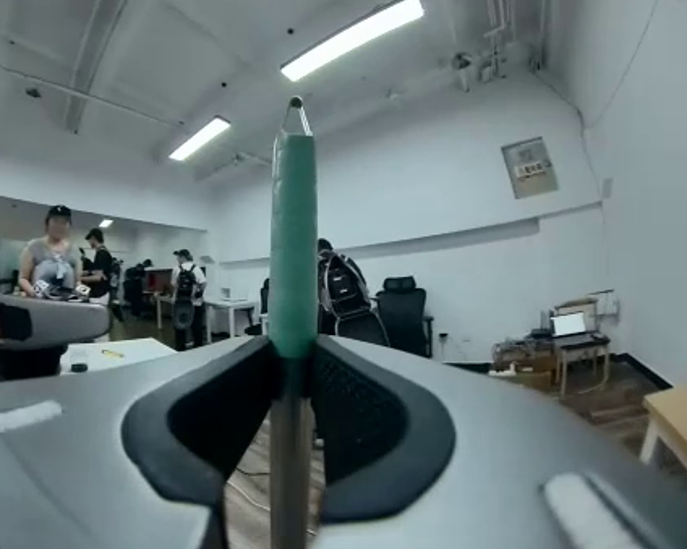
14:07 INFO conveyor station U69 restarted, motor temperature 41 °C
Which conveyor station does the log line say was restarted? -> The log line says station U69 was restarted.
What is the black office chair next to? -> The black office chair is next to a person wearing a backpack.
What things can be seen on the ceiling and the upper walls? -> Strip lights, pipes, cables and a poster
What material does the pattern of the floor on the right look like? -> Wood
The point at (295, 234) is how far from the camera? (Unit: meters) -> 0.10m
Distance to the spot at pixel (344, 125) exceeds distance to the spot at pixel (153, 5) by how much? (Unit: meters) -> 1.99m
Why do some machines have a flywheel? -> A flywheel stores rotational energy and helps keep the machine's speed steady.
